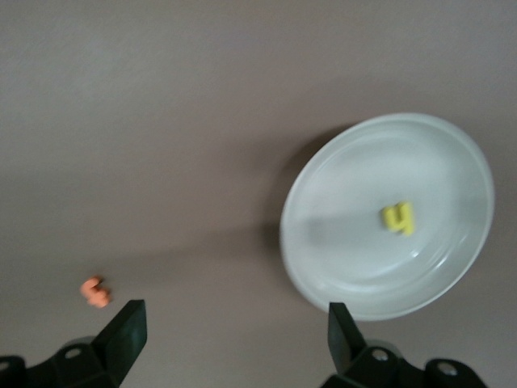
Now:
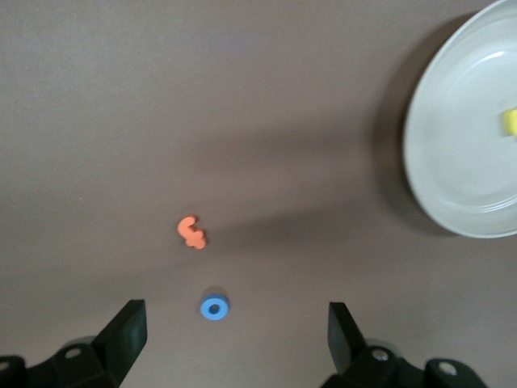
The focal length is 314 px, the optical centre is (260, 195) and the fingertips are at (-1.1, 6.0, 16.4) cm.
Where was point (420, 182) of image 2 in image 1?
[293, 259]
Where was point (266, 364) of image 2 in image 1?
out of view
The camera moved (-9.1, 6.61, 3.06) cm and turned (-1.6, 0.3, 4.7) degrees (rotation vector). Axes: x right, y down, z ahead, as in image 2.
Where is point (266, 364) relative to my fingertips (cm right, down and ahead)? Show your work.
Match in image 1: out of view, so can't triangulate
Depth ~ 33.1 cm
Right of the camera ~ 0.7 cm
Down from the camera ~ 18.0 cm
Offset = (right, down, depth) - fingertips = (0.7, 18.0, 33.1) - (-1.1, 6.0, 16.4) = (1.8, 12.0, 16.7) cm
Between the fingers? no
